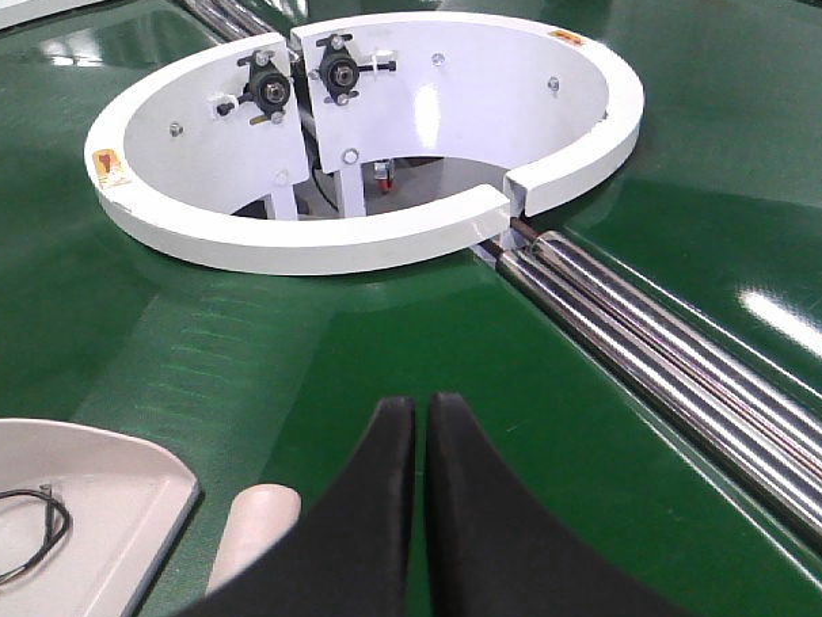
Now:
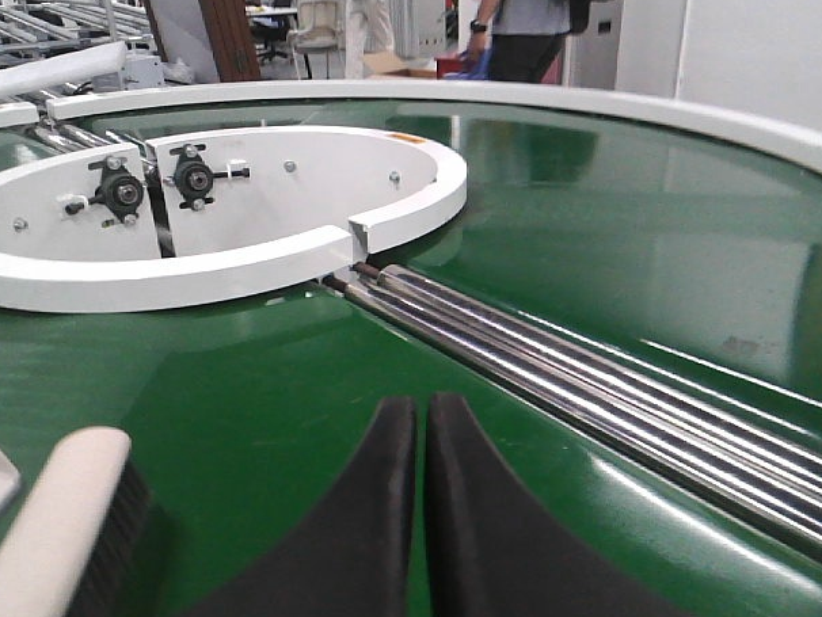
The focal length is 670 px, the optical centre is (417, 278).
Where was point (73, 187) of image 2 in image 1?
[224, 85]
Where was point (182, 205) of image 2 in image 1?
[326, 99]
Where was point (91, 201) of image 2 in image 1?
[240, 100]
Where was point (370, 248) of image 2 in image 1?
[528, 208]
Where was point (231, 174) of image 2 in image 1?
[376, 67]
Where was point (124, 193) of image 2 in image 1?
[271, 92]
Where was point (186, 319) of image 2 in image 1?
[340, 290]
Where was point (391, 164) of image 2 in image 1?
[551, 69]
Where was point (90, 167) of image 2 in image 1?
[239, 63]
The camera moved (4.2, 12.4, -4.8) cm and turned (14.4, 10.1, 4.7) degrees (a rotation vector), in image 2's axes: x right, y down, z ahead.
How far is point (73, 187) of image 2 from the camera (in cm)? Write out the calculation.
In image 1: (224, 85)
Lens distortion: small
Without the rotation = (224, 85) rotated by (-14.4, -10.1, -4.7) degrees = (89, 273)
Disparity in y = 273 − 187 = 86 px
Pixels from centre = 273 − 278 = -5 px
Depth = (focal length × move down − pixels from centre × move ahead) ÷ disparity = (670 × 12.4 − (-5) × (-4.8)) ÷ 86 = (8308 − 24) ÷ 86 = 8284 ÷ 86 = 96.3 cm
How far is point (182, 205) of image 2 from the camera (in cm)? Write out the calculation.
In image 1: (326, 99)
Lens distortion: small
Without the rotation = (326, 99) rotated by (-14.4, -10.1, -4.7) degrees = (198, 281)
Disparity in y = 281 − 205 = 76 px
Pixels from centre = 281 − 278 = 3 px
Depth = (focal length × move down − pixels from centre × move ahead) ÷ disparity = (670 × 12.4 − 3 × (-4.8)) ÷ 76 = (8308 − (-14.4)) ÷ 76 = 8322.4 ÷ 76 = 109.5 cm
